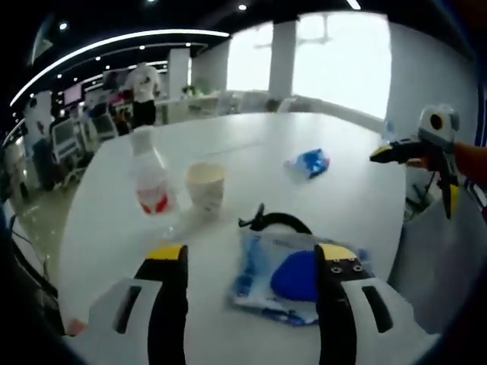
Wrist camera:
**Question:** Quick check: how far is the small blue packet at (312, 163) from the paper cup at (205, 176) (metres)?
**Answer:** Estimated: 0.333m.

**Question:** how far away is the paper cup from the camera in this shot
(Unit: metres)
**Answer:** 0.270m or so.

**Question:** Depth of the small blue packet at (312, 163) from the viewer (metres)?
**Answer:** The camera is 0.466m from the small blue packet at (312, 163).

